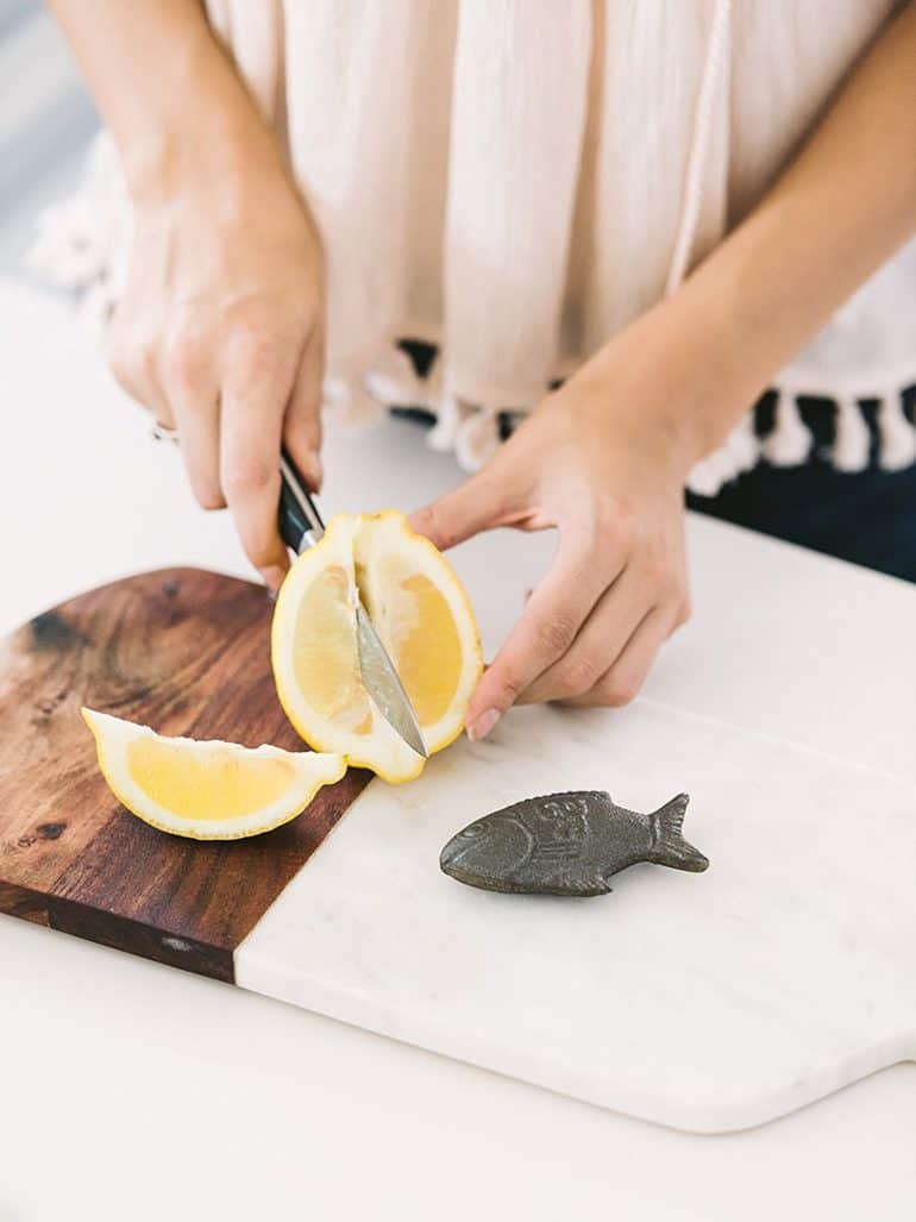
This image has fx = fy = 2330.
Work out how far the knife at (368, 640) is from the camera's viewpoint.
approx. 70.2 centimetres
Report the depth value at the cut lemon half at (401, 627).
approx. 72.1 centimetres
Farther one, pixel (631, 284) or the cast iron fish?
pixel (631, 284)
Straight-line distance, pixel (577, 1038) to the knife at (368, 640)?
approx. 13.9 centimetres
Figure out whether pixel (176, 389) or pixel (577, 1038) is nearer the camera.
pixel (577, 1038)
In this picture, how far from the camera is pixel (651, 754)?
approx. 72.4 centimetres
